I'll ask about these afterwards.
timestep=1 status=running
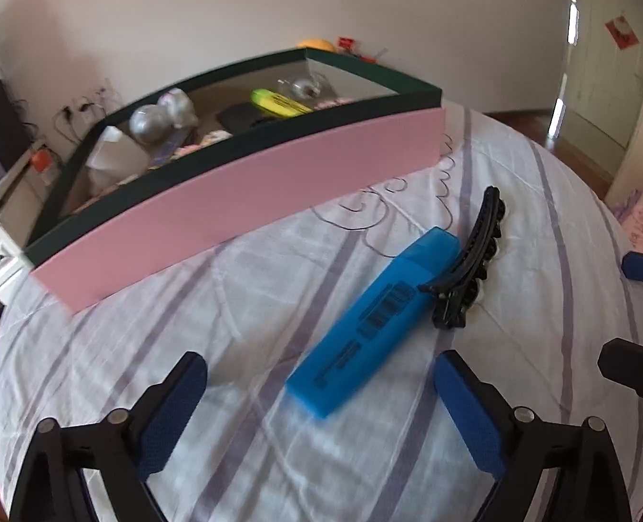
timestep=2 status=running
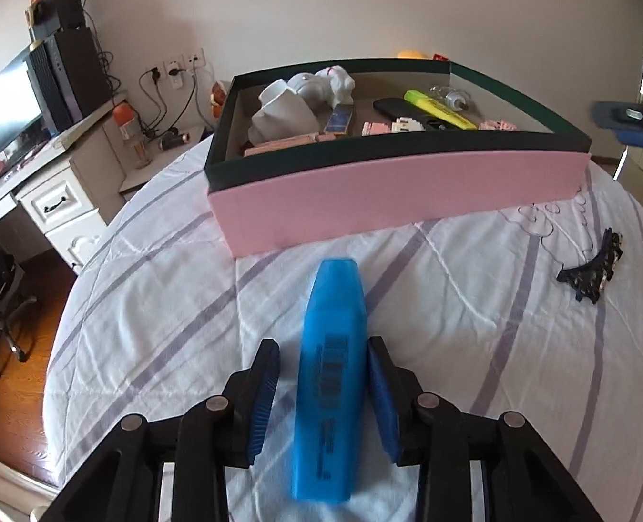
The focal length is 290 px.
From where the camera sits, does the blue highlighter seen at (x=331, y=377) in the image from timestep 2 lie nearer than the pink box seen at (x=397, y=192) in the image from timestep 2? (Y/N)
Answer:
Y
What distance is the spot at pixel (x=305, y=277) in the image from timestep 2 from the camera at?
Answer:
14.9 cm
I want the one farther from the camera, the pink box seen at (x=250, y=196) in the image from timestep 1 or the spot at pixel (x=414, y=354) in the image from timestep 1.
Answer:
The pink box seen at (x=250, y=196) in the image from timestep 1
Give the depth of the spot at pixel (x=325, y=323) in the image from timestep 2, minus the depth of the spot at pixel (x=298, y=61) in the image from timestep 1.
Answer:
-19.8 cm
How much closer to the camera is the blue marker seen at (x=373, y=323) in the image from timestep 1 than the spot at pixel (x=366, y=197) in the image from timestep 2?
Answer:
4.0 cm
